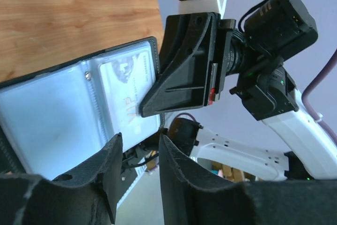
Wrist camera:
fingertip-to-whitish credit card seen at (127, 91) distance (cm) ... 5.3
